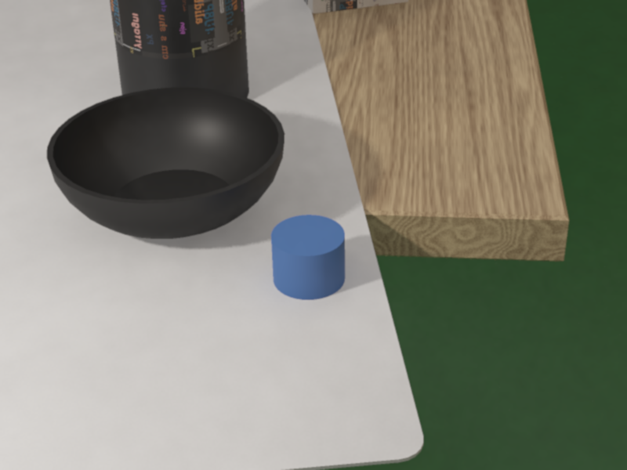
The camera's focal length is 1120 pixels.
Confirm or deny: the cylinder near 308,257 is wider than 5 centimetres. Answer yes or no.

No

Which is nearer to the camera, would you say: the cylinder near 308,257 or the bowl near 167,160? Answer in a sentence.

The cylinder is closer to the camera.

The bowl near 167,160 is how far from the cylinder near 308,257? Answer in centimetres. Tell me briefly.

Around 13.7 centimetres.

